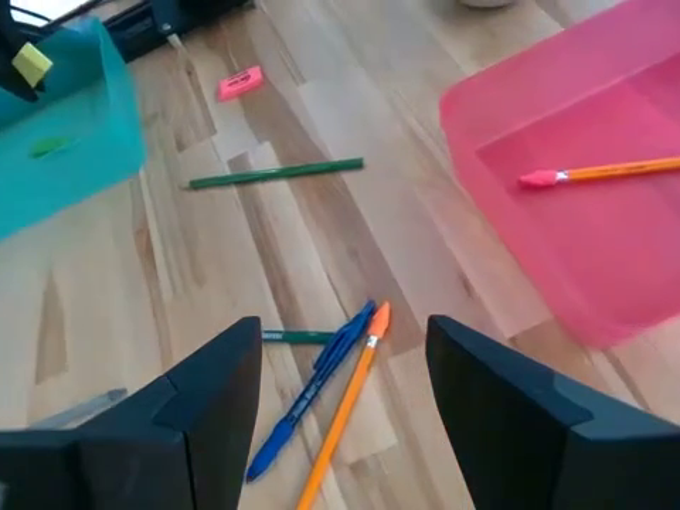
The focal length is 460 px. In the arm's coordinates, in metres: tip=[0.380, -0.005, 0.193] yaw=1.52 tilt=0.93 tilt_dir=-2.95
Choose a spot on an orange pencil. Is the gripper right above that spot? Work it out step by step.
Orange pencil: pixel (377, 327)
Spot straight below the gripper: (425, 450)
Gap right in the picture ≈ -0.021 m
Gap up in the picture ≈ 0.077 m
Picture right, in the arm's axes = (cos(yaw), sin(yaw)) = (cos(1.52), sin(1.52)) = (0.051, 0.999)
Picture up, in the arm's axes = (-sin(yaw), cos(yaw)) = (-0.999, 0.051)
Move = gap right · picture right + gap up · picture up = -0.021 · (0.051, 0.999) + 0.077 · (-0.999, 0.051) = (-0.078, -0.017) m
New position = tip + move = (0.380, -0.005) + (-0.078, -0.017) = (0.302, -0.022) m
Length of the move = √((-0.078)² + (-0.017)²) = 0.080 m
Lined up (within 0.02 m)? 0.080 ≥ 0.02, so no
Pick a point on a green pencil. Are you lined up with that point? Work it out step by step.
Green pencil: pixel (327, 167)
Spot straight below the gripper: (425, 450)
Gap right in the picture ≈ -0.051 m
Gap up in the picture ≈ 0.220 m
Picture right, in the arm's axes = (cos(yaw), sin(yaw)) = (cos(1.52), sin(1.52)) = (0.051, 0.999)
Picture up, in the arm's axes = (-sin(yaw), cos(yaw)) = (-0.999, 0.051)
Move = gap right · picture right + gap up · picture up = -0.051 · (0.051, 0.999) + 0.220 · (-0.999, 0.051) = (-0.222, -0.040) m
New position = tip + move = (0.380, -0.005) + (-0.222, -0.040) = (0.158, -0.045) m
Length of the move = √((-0.222)² + (-0.040)²) = 0.226 m
Lined up (within 0.02 m)? 0.226 ≥ 0.02, so no
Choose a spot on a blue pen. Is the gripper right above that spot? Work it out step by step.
Blue pen: pixel (346, 337)
Spot straight below the gripper: (425, 450)
Gap right in the picture ≈ -0.043 m
Gap up in the picture ≈ 0.072 m
Picture right, in the arm's axes = (cos(yaw), sin(yaw)) = (cos(1.52), sin(1.52)) = (0.051, 0.999)
Picture up, in the arm's axes = (-sin(yaw), cos(yaw)) = (-0.999, 0.051)
Move = gap right · picture right + gap up · picture up = -0.043 · (0.051, 0.999) + 0.072 · (-0.999, 0.051) = (-0.074, -0.039) m
New position = tip + move = (0.380, -0.005) + (-0.074, -0.039) = (0.306, -0.044) m
Length of the move = √((-0.074)² + (-0.039)²) = 0.084 m
Lined up (within 0.02 m)? 0.084 ≥ 0.02, so no
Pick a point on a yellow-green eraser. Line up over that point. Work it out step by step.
Yellow-green eraser: pixel (31, 63)
Spot straight below the gripper: (425, 450)
Gap right in the picture ≈ -0.228 m
Gap up in the picture ≈ 0.242 m
Picture right, in the arm's axes = (cos(yaw), sin(yaw)) = (cos(1.52), sin(1.52)) = (0.051, 0.999)
Picture up, in the arm's axes = (-sin(yaw), cos(yaw)) = (-0.999, 0.051)
Move = gap right · picture right + gap up · picture up = -0.228 · (0.051, 0.999) + 0.242 · (-0.999, 0.051) = (-0.253, -0.215) m
New position = tip + move = (0.380, -0.005) + (-0.253, -0.215) = (0.127, -0.220) m
Length of the move = √((-0.253)² + (-0.215)²) = 0.332 m
Lined up before the move (within 0.02 m)? 0.332 ≥ 0.02, so no
